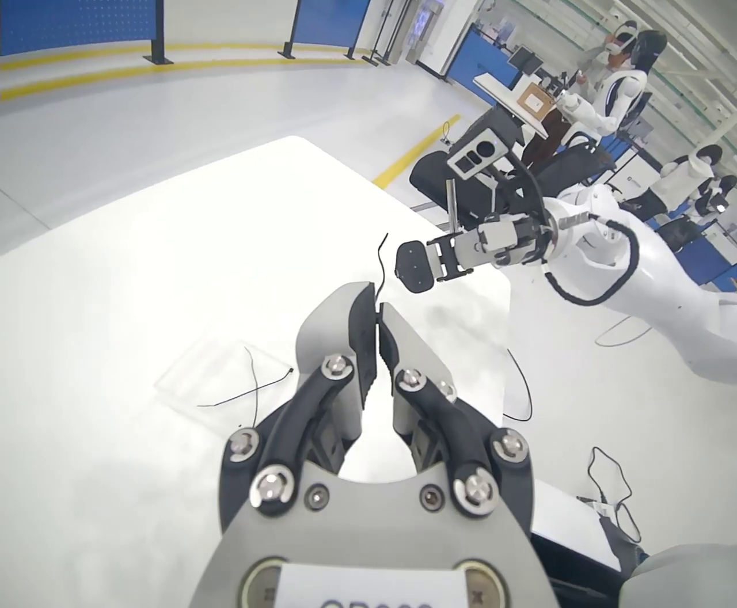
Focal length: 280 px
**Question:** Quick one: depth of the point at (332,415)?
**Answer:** About 3.3 inches

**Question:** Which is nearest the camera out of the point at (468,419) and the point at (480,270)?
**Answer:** The point at (468,419)

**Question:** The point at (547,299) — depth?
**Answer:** About 85.3 inches

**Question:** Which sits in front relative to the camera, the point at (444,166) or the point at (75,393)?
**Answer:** The point at (75,393)

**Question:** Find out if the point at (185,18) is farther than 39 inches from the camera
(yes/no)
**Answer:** Yes

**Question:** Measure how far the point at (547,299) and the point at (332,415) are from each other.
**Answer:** About 98.6 inches

